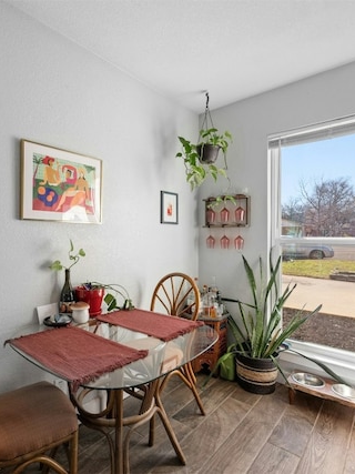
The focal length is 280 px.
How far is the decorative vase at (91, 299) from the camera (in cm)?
180.6
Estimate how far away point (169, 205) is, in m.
2.627
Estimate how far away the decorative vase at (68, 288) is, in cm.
177.1
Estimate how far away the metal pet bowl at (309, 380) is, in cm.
216.0
